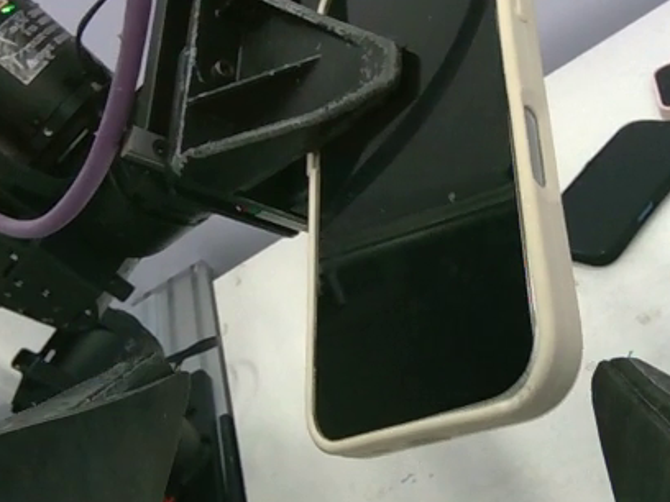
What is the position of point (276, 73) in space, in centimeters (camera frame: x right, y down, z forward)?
(-1.6, -5.2, 21.3)

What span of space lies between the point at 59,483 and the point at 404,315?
7.9 centimetres

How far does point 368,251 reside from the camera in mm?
173

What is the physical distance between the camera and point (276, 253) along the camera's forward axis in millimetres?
726

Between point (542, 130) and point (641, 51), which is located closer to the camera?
point (542, 130)

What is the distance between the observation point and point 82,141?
0.309 meters

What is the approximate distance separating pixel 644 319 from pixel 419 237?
321 mm

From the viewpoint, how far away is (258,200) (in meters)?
0.238

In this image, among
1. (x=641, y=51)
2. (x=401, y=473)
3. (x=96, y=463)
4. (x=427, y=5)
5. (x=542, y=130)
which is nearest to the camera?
(x=96, y=463)

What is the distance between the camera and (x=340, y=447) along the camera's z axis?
0.160 meters

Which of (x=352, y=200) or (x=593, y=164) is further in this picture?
(x=593, y=164)

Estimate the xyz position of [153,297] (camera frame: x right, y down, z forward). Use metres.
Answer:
(-0.191, 0.051, 0.780)

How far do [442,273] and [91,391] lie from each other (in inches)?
2.81

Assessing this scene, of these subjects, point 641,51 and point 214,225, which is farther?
point 214,225

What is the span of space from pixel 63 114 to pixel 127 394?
0.209 metres

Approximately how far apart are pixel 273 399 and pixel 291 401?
19 mm

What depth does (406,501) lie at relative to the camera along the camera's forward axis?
0.416 metres

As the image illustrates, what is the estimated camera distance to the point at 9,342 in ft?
1.430

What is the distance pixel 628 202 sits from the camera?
49.7 centimetres

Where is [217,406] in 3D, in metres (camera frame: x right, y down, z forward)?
(-0.093, 0.125, 0.578)

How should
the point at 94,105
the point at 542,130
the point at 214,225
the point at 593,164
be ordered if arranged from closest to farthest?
the point at 542,130
the point at 94,105
the point at 593,164
the point at 214,225

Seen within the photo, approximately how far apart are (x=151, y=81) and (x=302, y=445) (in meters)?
0.321

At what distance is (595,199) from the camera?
518 mm
